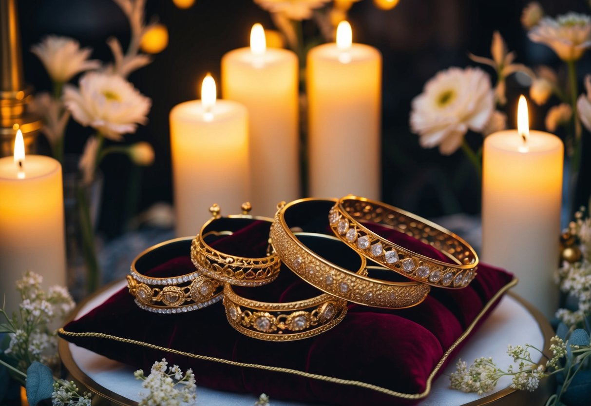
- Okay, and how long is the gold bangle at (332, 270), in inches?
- 2.8 inches
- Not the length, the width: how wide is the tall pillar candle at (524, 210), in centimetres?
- 4.2 centimetres
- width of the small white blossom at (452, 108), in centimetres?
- 5.6 centimetres
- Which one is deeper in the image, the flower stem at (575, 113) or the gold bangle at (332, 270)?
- the flower stem
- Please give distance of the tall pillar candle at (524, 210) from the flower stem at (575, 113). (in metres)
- 0.094 metres
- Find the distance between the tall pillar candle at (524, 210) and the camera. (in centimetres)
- 62.4 centimetres
